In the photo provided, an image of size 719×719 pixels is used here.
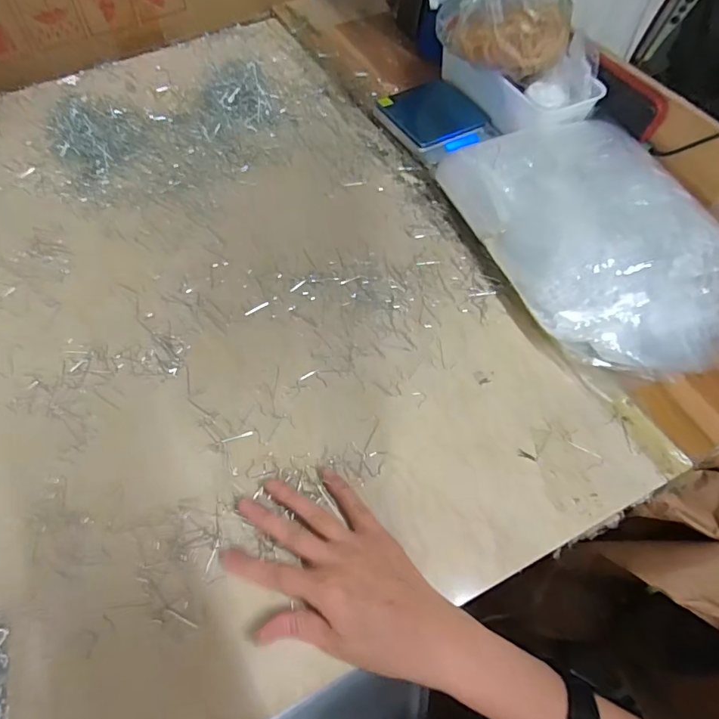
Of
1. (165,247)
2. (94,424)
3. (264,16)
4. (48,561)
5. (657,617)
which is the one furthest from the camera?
(264,16)

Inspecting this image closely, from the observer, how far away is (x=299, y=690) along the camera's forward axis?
0.284 meters

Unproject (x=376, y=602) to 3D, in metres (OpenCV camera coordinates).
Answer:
(0.009, 0.155, 0.282)

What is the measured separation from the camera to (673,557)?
1.556 feet

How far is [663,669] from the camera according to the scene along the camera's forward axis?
0.566 metres

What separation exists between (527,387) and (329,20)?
61.3 cm

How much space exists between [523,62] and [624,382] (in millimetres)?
349

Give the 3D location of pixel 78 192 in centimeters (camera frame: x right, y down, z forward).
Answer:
(-31.9, -18.7, 50.1)

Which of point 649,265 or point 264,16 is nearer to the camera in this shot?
point 649,265

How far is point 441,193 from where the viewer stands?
1.765ft

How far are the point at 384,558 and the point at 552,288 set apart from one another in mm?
282

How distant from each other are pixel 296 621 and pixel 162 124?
0.573m

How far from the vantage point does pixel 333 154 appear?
22.29 inches

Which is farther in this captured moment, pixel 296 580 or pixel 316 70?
pixel 316 70

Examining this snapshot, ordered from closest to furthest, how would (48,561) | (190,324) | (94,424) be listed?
(48,561), (94,424), (190,324)

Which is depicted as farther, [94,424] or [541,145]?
[541,145]

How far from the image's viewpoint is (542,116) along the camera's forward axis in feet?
1.728

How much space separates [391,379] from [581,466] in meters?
0.168

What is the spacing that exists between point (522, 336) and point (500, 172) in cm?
17.2

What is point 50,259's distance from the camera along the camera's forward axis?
0.452m

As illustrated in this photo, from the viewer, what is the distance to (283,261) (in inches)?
18.74

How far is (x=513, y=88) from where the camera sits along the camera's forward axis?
0.548m

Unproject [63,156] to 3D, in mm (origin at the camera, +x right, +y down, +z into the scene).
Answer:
(-348, -235, 520)
